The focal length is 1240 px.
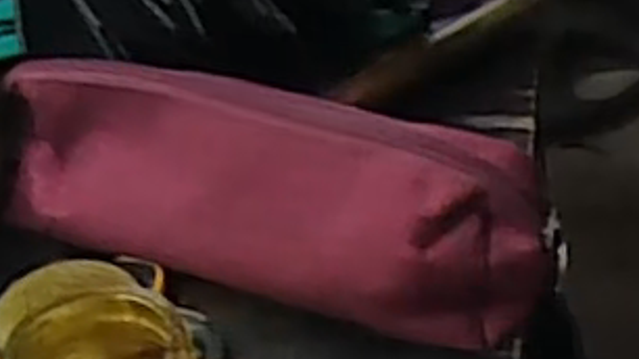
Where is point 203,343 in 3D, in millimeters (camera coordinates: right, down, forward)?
(-42, 59, 448)

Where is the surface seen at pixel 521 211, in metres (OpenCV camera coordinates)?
(0.069, 0.011, 0.427)

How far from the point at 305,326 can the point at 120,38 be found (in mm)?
154

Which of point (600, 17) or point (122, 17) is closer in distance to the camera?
point (122, 17)

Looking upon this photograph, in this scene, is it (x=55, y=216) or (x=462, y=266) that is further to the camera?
(x=55, y=216)

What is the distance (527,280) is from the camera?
435mm

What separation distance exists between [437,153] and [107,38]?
171mm

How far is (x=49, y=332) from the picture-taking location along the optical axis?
1.181ft

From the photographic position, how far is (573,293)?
1.486 meters

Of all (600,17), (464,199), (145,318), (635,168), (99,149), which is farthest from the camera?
(600,17)

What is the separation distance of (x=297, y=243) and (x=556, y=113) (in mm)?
1403

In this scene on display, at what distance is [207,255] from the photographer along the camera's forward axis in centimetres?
45.7

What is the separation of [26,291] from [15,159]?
0.093m

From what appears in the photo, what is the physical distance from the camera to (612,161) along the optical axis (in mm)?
1637

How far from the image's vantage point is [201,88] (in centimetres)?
46.2

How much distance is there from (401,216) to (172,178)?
9.0cm

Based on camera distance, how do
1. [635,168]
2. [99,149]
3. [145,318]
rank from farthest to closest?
[635,168]
[99,149]
[145,318]

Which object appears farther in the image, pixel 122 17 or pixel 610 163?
pixel 610 163

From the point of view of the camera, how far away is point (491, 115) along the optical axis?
0.558m

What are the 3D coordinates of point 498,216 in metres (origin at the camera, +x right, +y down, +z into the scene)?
(0.061, 0.012, 0.426)

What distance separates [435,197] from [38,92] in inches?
6.68

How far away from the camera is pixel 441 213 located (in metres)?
0.423

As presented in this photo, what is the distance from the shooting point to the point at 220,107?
0.457m
